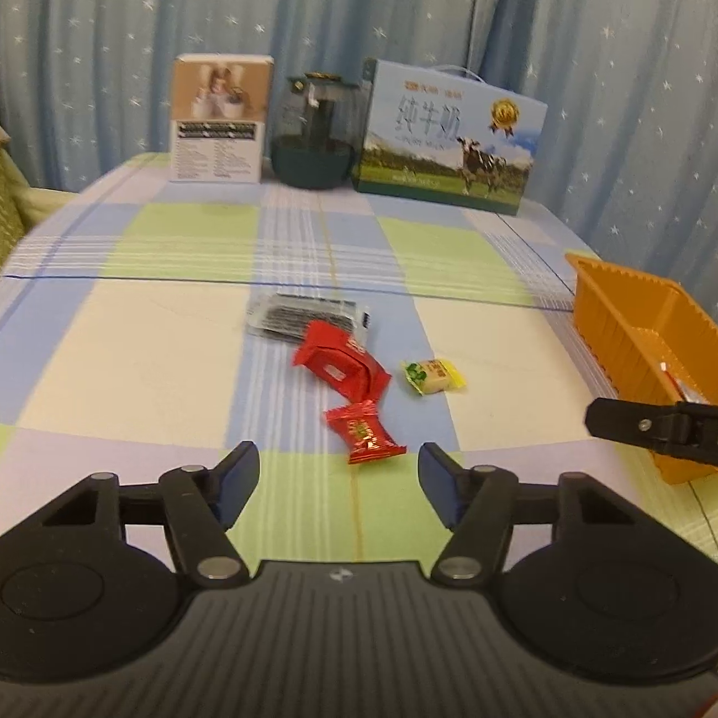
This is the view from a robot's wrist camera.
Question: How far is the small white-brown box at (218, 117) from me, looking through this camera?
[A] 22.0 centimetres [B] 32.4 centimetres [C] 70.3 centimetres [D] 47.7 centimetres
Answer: [D]

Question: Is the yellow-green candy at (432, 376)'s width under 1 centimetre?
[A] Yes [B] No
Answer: [B]

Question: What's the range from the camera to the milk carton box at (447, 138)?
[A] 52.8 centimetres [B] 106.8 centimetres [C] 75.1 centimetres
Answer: [A]

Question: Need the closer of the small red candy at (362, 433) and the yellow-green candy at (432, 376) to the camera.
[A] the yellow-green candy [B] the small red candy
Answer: [B]

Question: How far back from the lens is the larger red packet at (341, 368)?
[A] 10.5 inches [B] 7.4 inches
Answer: [A]

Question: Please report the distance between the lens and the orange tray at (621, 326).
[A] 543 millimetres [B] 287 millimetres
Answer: [B]

